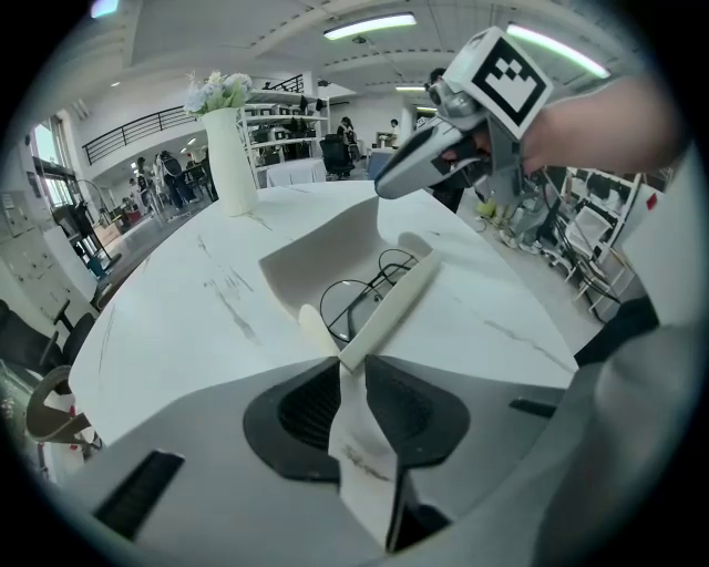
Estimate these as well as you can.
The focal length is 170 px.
### 26 centimetres — is the surface at 437,309 closer than that to the camera?
yes

### How far off is the surface at 357,412 from whoever took this picture?
9.1 centimetres

### how far the surface at 227,278 from the surface at 437,309
24.4 centimetres

